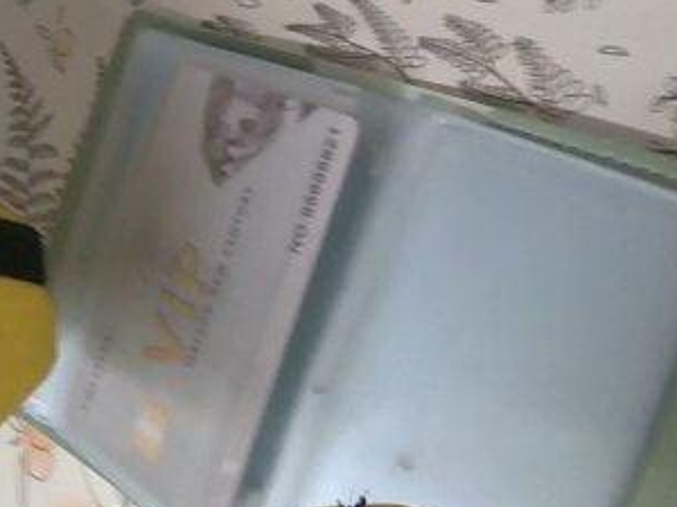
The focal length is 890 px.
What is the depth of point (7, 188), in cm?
23.7
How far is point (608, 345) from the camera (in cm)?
14.0
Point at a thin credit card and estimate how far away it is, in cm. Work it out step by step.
Pixel: (199, 276)
Opposite edges: (129, 476), (264, 87)
Size in pixels = √((264 − 129)² + (476 − 87)²) = 412 px
Real size ≈ 8.7 cm
Depth = focal length × real size ÷ size in pixels = 890 × 8.7 ÷ 412 = 18.8 cm
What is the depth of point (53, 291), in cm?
22.2
